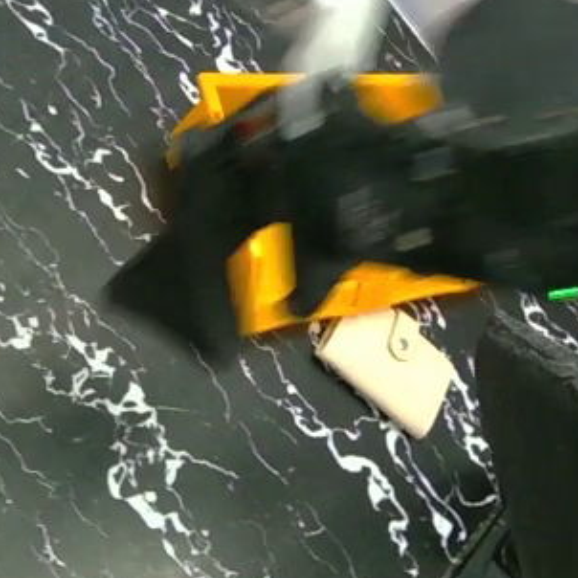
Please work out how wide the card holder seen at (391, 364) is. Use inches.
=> 4.1 inches
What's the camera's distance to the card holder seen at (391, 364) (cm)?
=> 63.7 centimetres
